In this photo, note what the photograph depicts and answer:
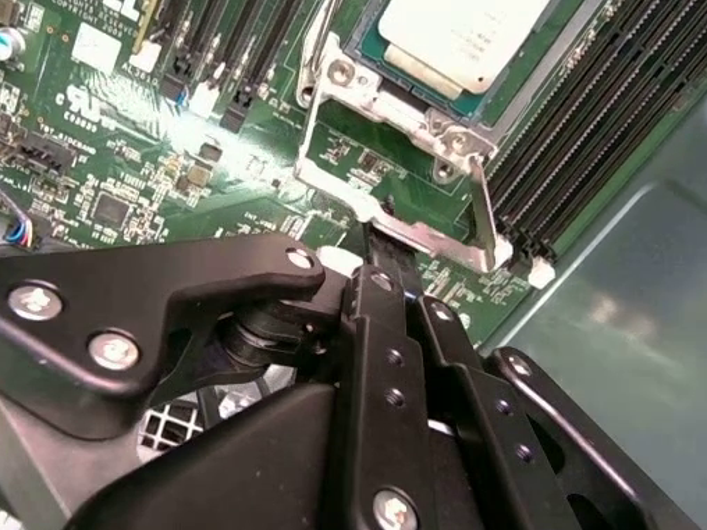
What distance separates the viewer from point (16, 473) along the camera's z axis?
2.50 inches

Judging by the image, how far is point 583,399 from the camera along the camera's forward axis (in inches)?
7.33

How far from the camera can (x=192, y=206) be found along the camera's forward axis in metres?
0.20

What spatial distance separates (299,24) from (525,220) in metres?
0.11

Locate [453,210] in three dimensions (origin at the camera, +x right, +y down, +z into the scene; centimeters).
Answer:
(3.8, -2.1, 21.1)

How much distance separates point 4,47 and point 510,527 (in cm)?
18.7

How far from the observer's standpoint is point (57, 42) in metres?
0.17

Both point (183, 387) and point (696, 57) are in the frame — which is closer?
point (183, 387)

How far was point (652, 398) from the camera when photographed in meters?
0.16

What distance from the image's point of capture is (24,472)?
0.06 meters

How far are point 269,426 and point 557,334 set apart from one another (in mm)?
163

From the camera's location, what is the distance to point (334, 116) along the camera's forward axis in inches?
7.49

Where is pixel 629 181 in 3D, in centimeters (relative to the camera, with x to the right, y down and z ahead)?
(10.3, -3.1, 20.8)

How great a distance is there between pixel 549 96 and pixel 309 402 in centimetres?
15.1

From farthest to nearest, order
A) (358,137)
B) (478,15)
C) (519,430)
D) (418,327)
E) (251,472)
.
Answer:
(358,137) > (478,15) > (418,327) > (519,430) > (251,472)

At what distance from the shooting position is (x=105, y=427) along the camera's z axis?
6.6cm

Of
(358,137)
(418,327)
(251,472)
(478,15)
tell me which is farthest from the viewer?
(358,137)

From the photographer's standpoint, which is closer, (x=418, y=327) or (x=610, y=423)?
(x=418, y=327)

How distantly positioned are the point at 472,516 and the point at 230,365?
0.05m

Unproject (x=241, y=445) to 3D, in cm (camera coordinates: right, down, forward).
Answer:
(-1.4, 2.3, 7.0)

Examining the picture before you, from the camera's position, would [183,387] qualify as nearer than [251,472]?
No

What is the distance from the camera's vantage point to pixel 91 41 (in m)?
0.17

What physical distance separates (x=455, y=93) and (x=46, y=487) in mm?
160
